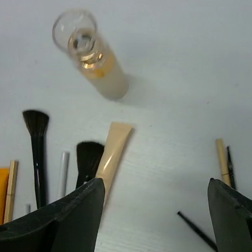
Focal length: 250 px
Gripper needs to go left or right to reach the beige tube seen at [113, 153]?
Left

What forward distance along the tool axis separates the fingertips from the beige tube seen at [113, 153]? (Unit: centimeters)
~9.3 cm

Determine how far the end effector tips are from the pencils seen at [224, 163]. (Unit: centimeters)
~14.2 cm

